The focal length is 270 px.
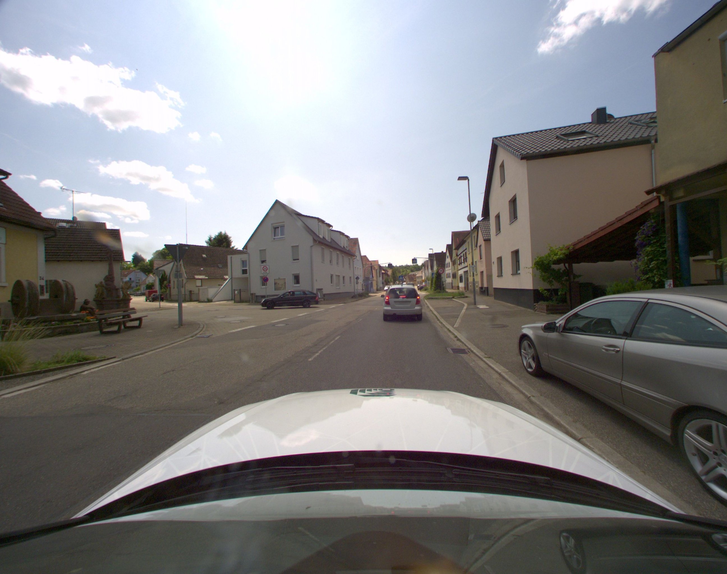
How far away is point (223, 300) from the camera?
127 feet

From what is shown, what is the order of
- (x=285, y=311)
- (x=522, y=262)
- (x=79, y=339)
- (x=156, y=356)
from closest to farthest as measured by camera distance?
(x=156, y=356) → (x=79, y=339) → (x=522, y=262) → (x=285, y=311)

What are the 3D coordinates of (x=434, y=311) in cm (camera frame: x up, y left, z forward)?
(-148, -378, 1558)

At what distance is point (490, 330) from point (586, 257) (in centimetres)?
618

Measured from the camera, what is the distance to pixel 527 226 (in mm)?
12479

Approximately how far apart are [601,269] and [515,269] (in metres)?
3.99

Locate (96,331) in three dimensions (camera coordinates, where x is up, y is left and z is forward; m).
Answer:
(-1.66, 9.83, 9.82)

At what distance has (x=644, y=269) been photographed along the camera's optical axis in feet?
23.4

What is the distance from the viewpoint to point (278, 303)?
20.7 m

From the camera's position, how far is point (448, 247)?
63533mm

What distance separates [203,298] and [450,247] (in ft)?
165

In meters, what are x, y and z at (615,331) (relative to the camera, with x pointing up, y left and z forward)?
(-0.47, -2.57, 2.83)

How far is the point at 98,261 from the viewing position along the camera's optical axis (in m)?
21.1

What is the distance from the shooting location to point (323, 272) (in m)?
31.2

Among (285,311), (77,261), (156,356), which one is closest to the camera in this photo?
(156,356)

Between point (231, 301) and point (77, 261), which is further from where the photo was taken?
point (231, 301)

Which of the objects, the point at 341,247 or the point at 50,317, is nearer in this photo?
the point at 50,317

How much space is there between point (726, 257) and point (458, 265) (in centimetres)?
4573

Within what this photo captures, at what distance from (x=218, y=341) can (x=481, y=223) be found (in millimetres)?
25305

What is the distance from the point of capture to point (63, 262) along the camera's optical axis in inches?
810

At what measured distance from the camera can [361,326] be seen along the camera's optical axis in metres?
10.7

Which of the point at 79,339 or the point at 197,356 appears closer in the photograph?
the point at 197,356

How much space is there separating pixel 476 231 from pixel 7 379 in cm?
3200
